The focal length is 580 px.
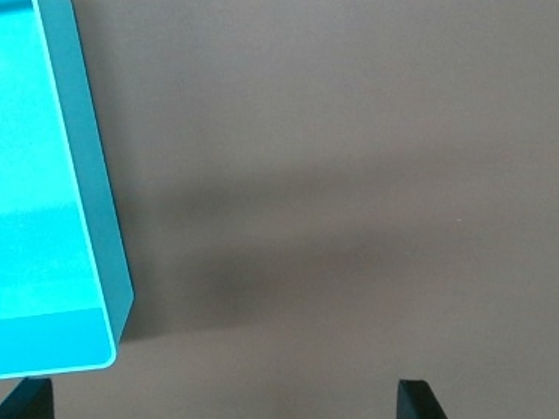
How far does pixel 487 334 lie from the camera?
587mm

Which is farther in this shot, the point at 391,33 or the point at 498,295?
the point at 498,295

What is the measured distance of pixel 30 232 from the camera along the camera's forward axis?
0.554 metres

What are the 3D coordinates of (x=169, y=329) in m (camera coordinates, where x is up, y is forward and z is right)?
(-0.119, 0.586, -0.110)

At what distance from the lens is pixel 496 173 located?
0.541 meters

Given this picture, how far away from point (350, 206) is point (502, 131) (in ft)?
0.503

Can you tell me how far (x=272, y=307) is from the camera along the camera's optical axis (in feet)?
1.899

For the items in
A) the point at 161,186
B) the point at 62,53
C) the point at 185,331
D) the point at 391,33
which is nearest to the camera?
the point at 62,53

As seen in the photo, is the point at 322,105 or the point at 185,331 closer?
the point at 322,105

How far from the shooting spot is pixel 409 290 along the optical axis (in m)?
0.574

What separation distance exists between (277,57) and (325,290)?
0.227 m

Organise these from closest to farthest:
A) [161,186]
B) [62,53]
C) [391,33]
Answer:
[62,53], [391,33], [161,186]

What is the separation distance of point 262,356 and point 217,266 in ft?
0.346

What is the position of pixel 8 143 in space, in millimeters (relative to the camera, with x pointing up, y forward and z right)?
(61, 529, -252)

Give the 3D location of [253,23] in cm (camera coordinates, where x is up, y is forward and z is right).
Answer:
(16.4, 50.2, -2.3)

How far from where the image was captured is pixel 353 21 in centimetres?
50.2

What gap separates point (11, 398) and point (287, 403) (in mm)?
502

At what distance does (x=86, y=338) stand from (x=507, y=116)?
425 mm

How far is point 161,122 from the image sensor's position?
52.6 centimetres

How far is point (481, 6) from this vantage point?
1.635 ft

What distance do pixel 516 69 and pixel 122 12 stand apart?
1.154ft

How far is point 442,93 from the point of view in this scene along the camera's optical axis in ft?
1.705

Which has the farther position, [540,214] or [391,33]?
[540,214]
